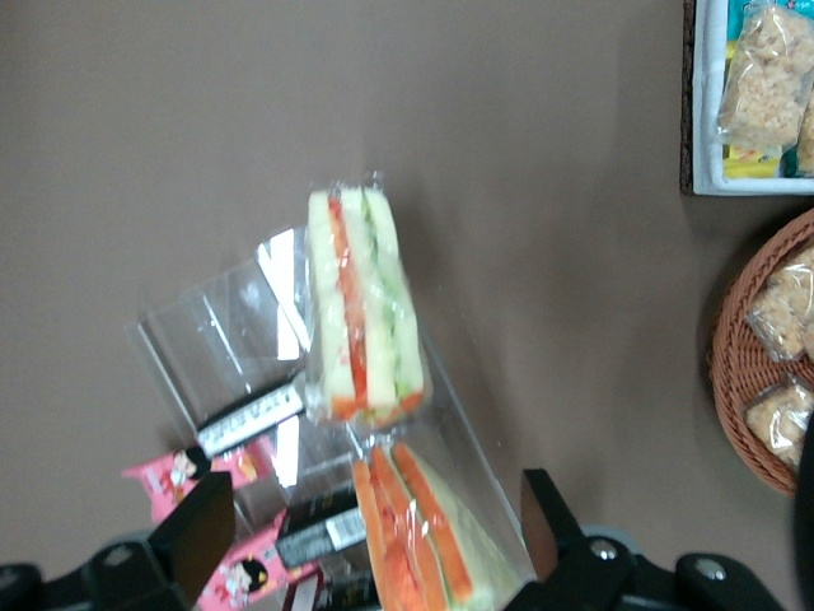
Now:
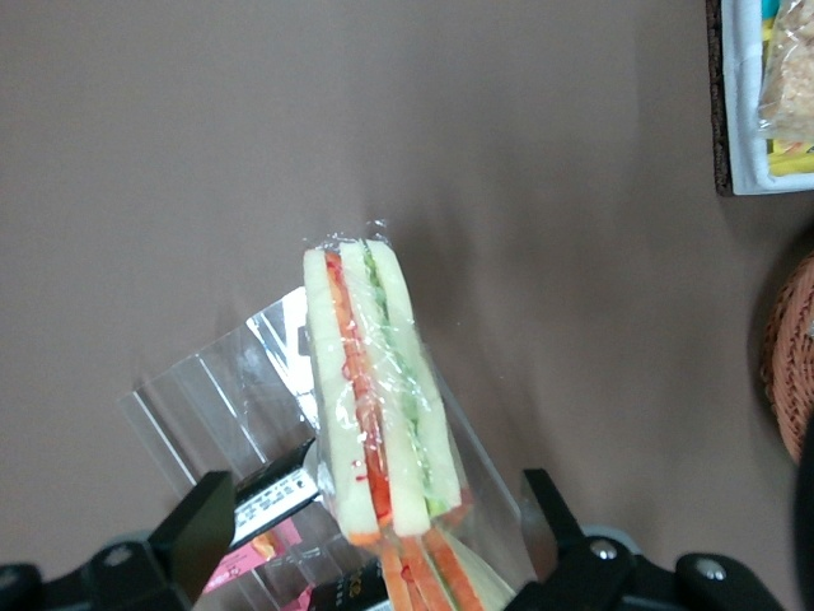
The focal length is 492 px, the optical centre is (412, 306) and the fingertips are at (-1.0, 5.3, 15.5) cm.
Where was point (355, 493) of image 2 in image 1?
[339, 372]
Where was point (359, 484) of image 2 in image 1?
[342, 366]
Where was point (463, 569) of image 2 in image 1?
[423, 476]
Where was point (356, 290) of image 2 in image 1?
[352, 227]
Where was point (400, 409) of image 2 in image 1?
[380, 316]
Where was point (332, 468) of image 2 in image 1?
[321, 361]
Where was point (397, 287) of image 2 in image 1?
[387, 227]
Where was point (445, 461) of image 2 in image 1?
[414, 358]
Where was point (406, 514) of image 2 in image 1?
[378, 392]
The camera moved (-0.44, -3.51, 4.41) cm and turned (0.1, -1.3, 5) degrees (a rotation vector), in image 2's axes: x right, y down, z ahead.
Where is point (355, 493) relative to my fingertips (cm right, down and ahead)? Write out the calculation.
Match in image 1: (339, 372)
Lens distortion: small
Corrected for the turn = (339, 372) rotated by (-0.1, 1.3, -5) degrees = (356, 378)
Shift in y = 378 − 493 = -115 px
Pixels from centre = 378 − 306 = 72 px
Depth = (focal length × move down − pixels from centre × move ahead) ÷ shift = (492 × (-3.51) − 72 × 4.41) ÷ (-115) = (-1726.92 − 317.52) ÷ (-115) = -2044.44 ÷ (-115) = 17.8 cm
Right of the camera = (x − centre x) × depth ÷ focal length = (355 − 412) × 17.8 ÷ 492 = -2.1 cm
Down from the camera = (y − centre y) × depth ÷ focal length = (493 − 306) × 17.8 ÷ 492 = 6.8 cm
From the fingertips = (right, down, depth) − fingertips = (-2.1, 6.8, 17.8) − (-1.0, 5.3, 15.5) = (-1.1, 1.5, 2.3) cm
Between the fingers? no
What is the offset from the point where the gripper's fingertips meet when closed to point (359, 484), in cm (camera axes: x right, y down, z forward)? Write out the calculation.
Match in image 1: (342, 366)
Lens distortion: small
Corrected for the turn = (342, 366) rotated by (-0.1, 1.3, -5) degrees = (359, 372)
Shift in y = 372 − 484 = -112 px
Pixels from centre = 372 − 306 = 66 px
Depth = (focal length × move down − pixels from centre × move ahead) ÷ shift = (492 × (-3.51) − 66 × 4.41) ÷ (-112) = (-1726.92 − 291.06) ÷ (-112) = -2017.98 ÷ (-112) = 18.0 cm
Right of the camera = (x − centre x) × depth ÷ focal length = (359 − 412) × 18.0 ÷ 492 = -1.9 cm
Down from the camera = (y − centre y) × depth ÷ focal length = (484 − 306) × 18.0 ÷ 492 = 6.5 cm
From the fingertips = (right, down, depth) − fingertips = (-1.9, 6.5, 18.0) − (-1.0, 5.3, 15.5) = (-0.9, 1.2, 2.5) cm
Between the fingers? no
